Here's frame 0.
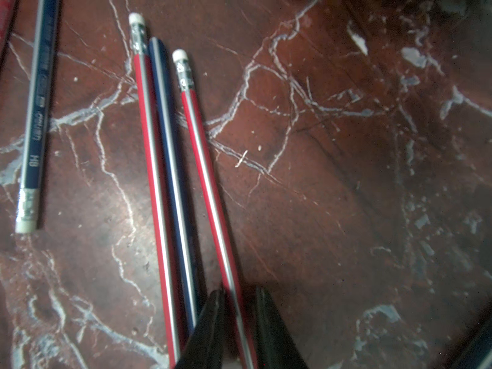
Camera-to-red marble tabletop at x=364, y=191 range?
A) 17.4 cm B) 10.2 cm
B)

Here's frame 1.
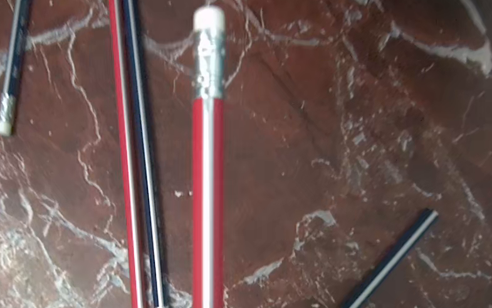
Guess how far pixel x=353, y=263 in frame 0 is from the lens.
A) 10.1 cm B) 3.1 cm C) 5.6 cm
A)

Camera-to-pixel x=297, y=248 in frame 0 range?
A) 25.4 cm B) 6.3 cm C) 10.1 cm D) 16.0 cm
C)

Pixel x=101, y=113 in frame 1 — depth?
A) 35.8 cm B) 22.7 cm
B)

